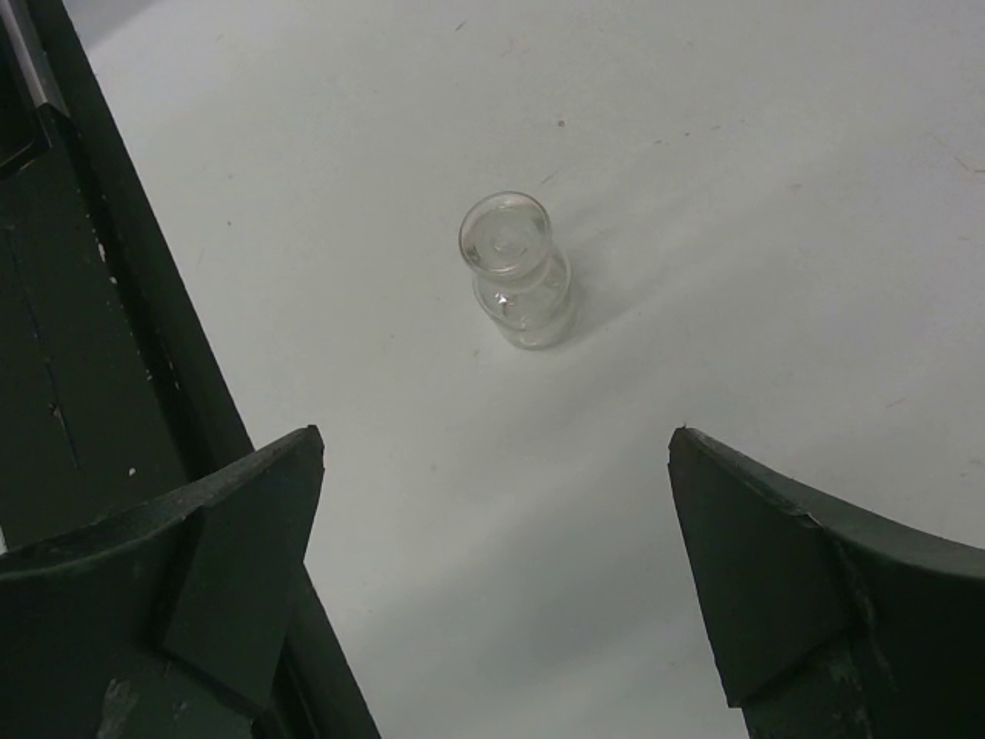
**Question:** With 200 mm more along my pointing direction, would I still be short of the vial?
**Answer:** No

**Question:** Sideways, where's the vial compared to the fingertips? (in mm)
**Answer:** Around 10 mm to the right.

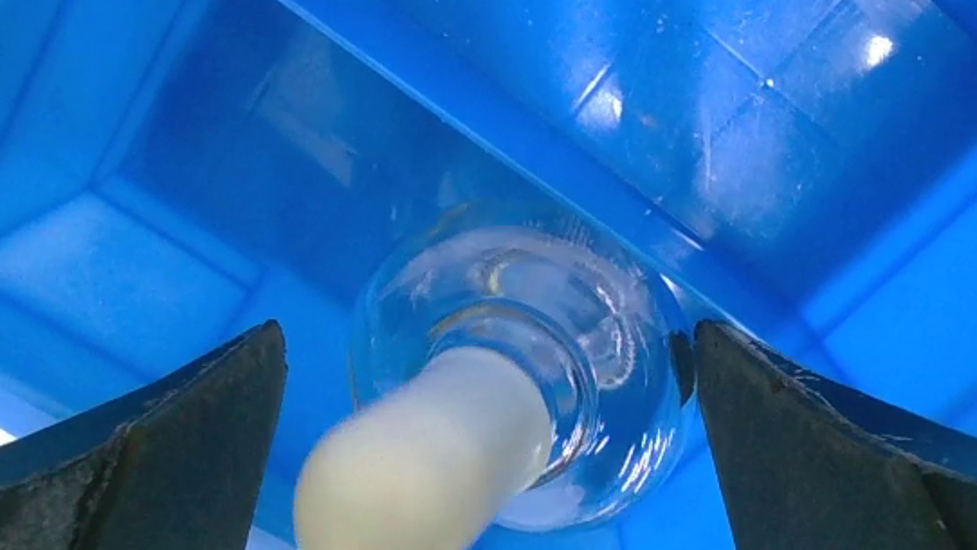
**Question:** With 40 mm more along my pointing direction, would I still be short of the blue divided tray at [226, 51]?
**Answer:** Yes

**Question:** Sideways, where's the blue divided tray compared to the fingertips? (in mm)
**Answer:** Around 66 mm to the left.

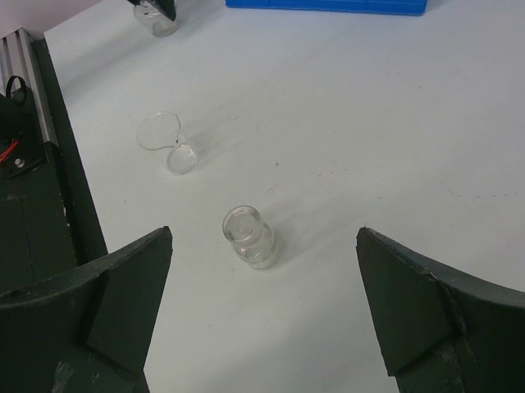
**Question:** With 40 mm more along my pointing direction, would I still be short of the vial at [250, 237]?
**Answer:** Yes

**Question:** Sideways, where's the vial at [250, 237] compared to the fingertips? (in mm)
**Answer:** Around 13 mm to the left.

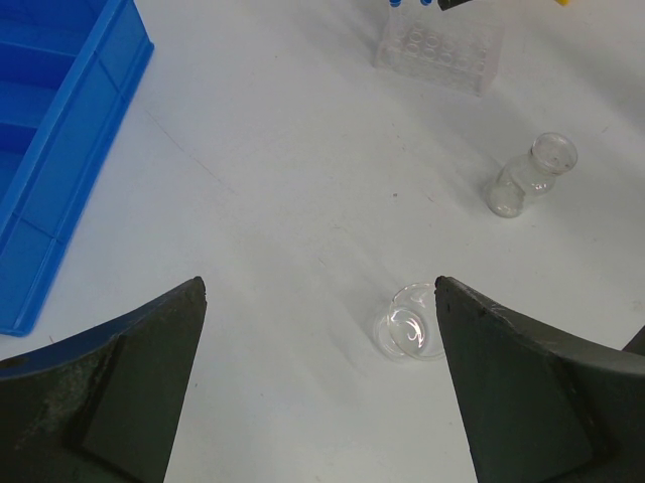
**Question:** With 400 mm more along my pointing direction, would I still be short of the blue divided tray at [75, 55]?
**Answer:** No

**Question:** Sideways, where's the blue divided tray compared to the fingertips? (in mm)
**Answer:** Around 233 mm to the left.

